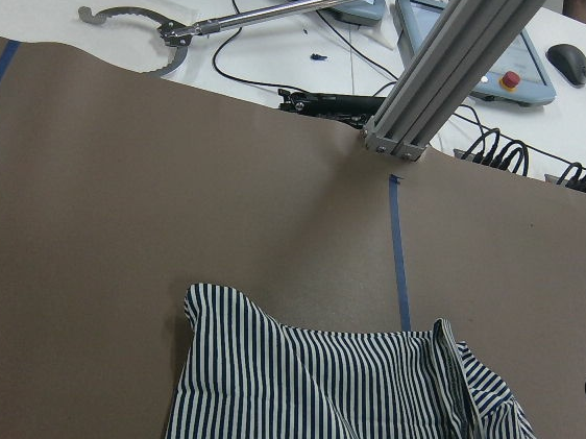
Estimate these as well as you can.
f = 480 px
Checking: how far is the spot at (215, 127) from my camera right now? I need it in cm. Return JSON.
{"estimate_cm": 49.7}
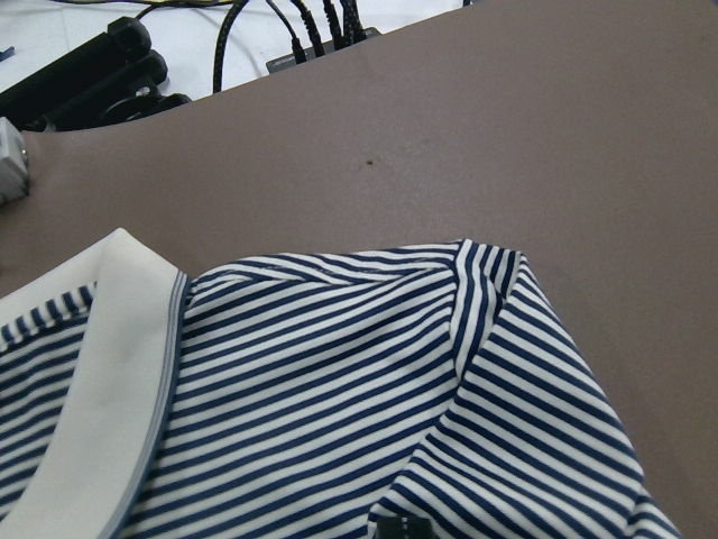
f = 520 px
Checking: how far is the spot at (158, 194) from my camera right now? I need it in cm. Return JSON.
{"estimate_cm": 25.2}
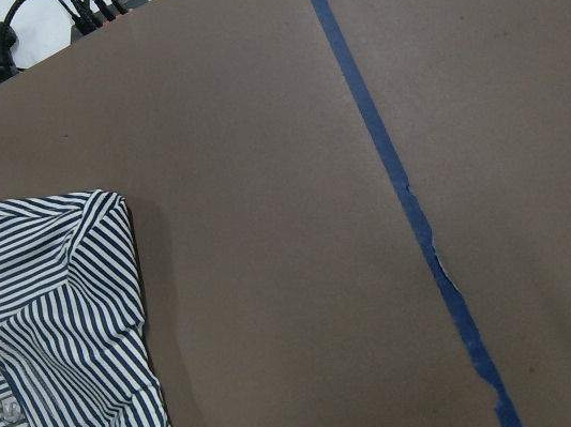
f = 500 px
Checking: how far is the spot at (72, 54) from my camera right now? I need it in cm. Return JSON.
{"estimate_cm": 40.2}
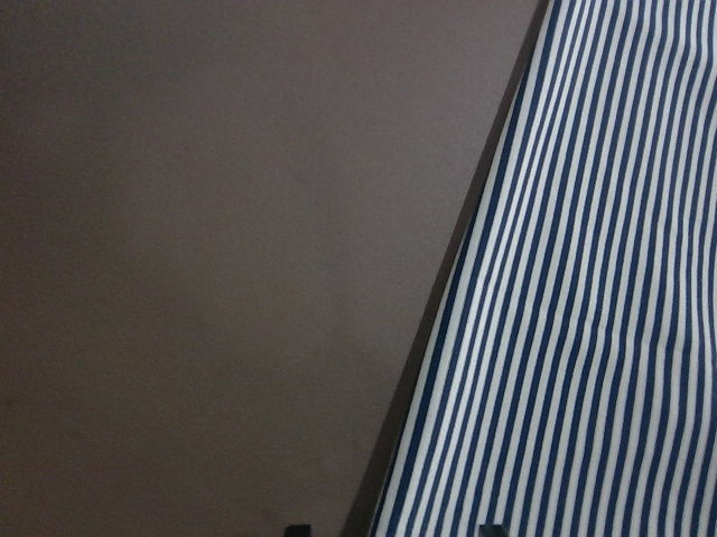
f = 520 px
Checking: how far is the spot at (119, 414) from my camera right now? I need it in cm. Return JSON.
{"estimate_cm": 15.9}
